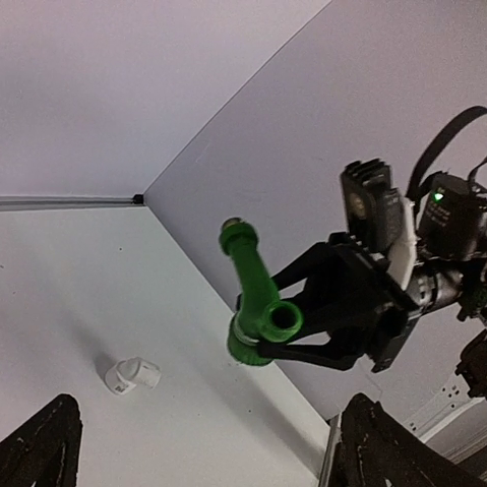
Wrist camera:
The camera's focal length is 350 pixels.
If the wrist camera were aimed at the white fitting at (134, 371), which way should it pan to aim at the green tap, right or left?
right

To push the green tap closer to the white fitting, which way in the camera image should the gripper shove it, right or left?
left

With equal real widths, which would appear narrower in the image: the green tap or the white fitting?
the white fitting

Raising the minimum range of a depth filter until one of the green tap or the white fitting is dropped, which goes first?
the green tap

